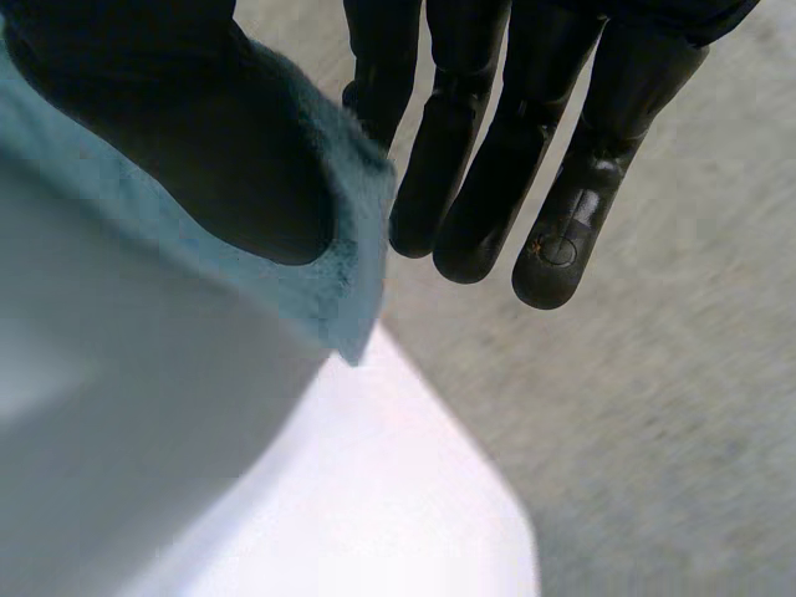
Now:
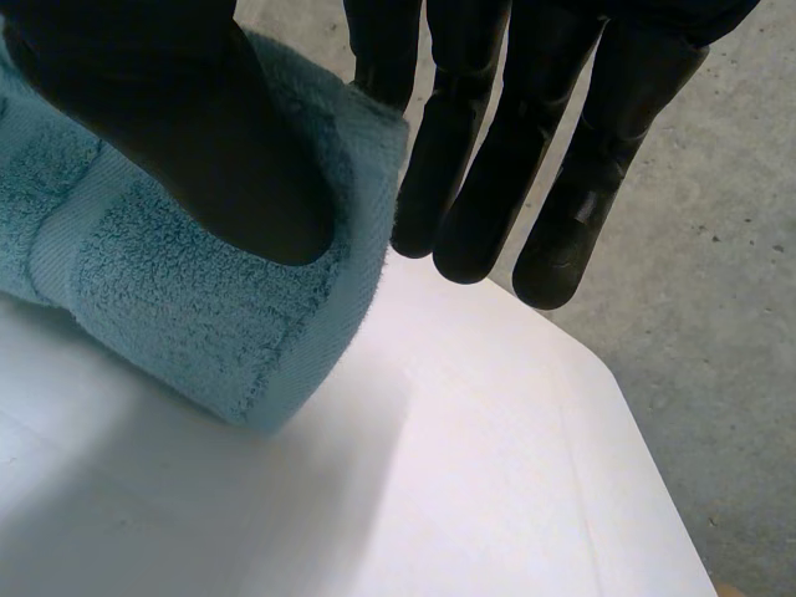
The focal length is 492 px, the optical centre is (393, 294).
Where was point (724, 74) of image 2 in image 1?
[703, 292]
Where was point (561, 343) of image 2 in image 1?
[492, 492]
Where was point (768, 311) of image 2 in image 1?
[694, 519]
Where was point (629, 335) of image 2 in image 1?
[561, 500]
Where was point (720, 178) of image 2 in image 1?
[679, 382]
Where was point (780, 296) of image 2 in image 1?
[708, 509]
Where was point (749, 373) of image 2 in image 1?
[663, 574]
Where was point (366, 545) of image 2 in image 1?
out of view
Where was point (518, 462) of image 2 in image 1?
out of view
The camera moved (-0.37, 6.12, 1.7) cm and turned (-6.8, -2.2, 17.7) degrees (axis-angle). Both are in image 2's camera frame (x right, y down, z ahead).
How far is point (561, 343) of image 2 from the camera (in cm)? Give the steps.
Same point in image 1: (492, 492)
Lens distortion: small
Corrected for the turn = (492, 492) rotated by (6.8, 2.2, -17.7) degrees = (553, 389)
Shift in y = 389 - 343 = 46 px
Pixels from centre = 389 - 294 = 95 px
Depth = (focal length * move down - pixels from centre * move ahead) / shift = (492 * 6.12 - 95 * 1.7) / 46 = (3011.04 - 161.5) / 46 = 2849.54 / 46 = 61.9 cm
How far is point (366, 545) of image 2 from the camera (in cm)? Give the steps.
Same point in image 1: out of view, so can't triangulate
Depth by eye ~ 19.6 cm
